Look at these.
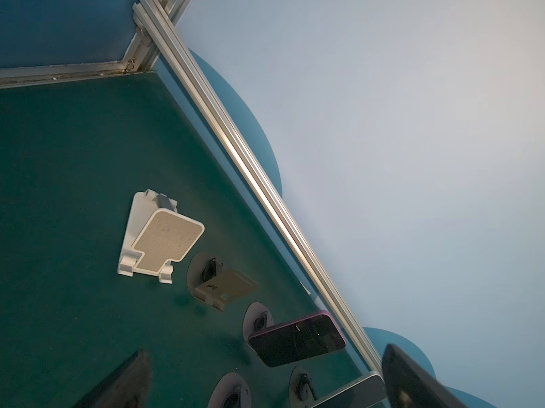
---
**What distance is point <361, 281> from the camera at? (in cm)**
53.0

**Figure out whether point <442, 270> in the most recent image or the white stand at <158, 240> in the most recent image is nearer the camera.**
white stand at <158, 240> in the most recent image

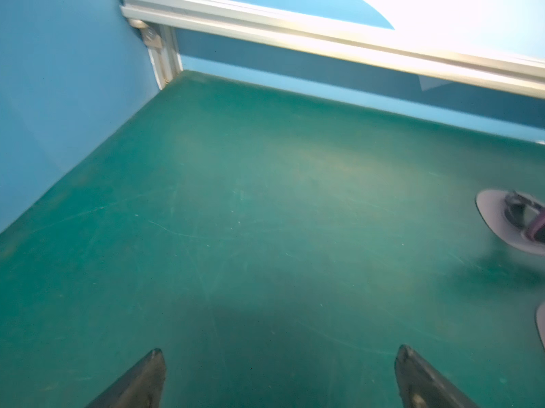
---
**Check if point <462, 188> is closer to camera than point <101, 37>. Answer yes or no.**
Yes.

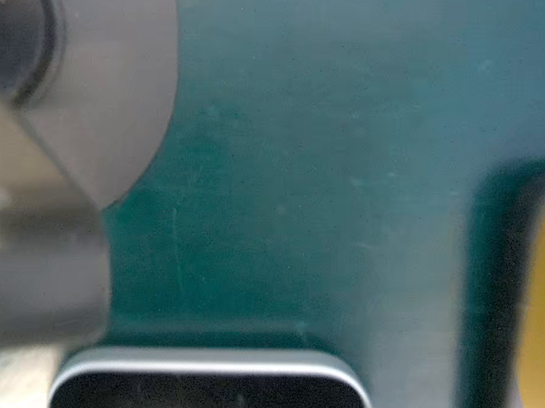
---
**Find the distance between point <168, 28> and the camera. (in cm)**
8.5

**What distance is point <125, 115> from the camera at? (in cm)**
8.6

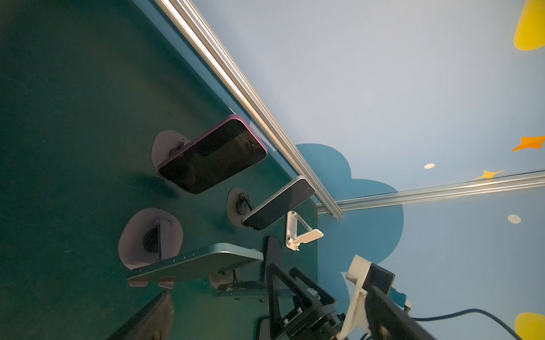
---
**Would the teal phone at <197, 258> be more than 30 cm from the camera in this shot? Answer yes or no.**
No.

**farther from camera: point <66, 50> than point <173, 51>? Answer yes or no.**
No.

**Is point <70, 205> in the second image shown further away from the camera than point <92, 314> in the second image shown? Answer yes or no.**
Yes.

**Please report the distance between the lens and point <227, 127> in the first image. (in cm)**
41.3

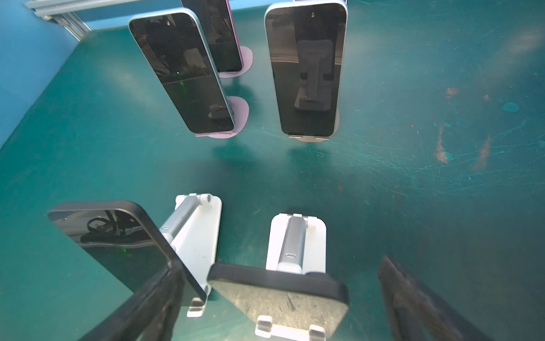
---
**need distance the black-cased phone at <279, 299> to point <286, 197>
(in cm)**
16.6

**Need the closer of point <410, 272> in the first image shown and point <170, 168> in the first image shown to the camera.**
point <170, 168> in the first image shown

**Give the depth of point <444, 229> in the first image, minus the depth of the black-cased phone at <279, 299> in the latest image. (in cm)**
31.3

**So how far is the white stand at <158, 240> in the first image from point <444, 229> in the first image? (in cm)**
46.9

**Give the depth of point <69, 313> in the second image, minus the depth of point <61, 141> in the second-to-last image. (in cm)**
-4.8

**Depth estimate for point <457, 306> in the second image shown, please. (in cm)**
17.1

